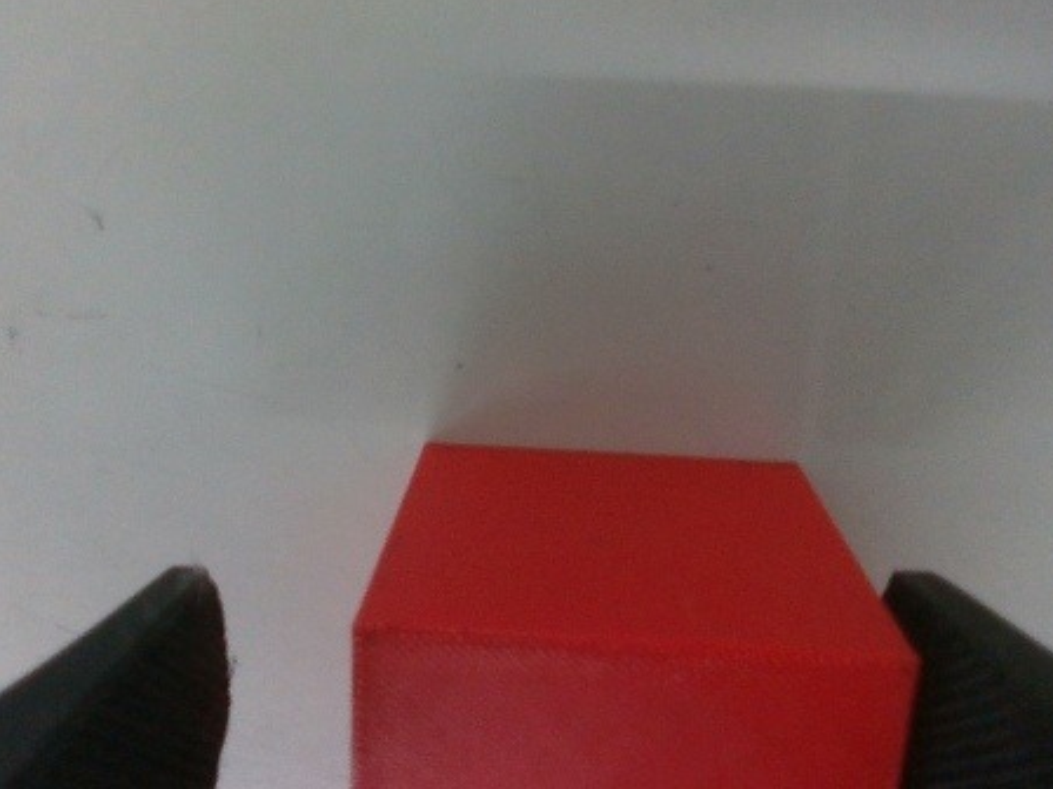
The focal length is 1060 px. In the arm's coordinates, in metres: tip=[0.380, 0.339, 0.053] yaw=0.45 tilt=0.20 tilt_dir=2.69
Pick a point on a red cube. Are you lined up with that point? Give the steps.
Red cube: pixel (628, 614)
Spot straight below the gripper: (547, 648)
Error right in the picture: about 0.009 m
Error up in the picture: about 0.011 m
Picture right, in the arm's axes = (cos(yaw), sin(yaw)) = (cos(0.45), sin(0.45)) = (0.900, 0.435)
Picture up, in the arm's axes = (-sin(yaw), cos(yaw)) = (-0.435, 0.900)
Move = error right * picture right + error up * picture up = 0.009 * (0.900, 0.435) + 0.011 * (-0.435, 0.900) = (0.003, 0.014) m
Goal = tip + move = (0.380, 0.339) + (0.003, 0.014) = (0.383, 0.353) m
Length of the move = sqrt(0.003^2 + 0.014^2) = 0.014 m
Lined up (within 0.02 m)? 0.014 < 0.02, so yes
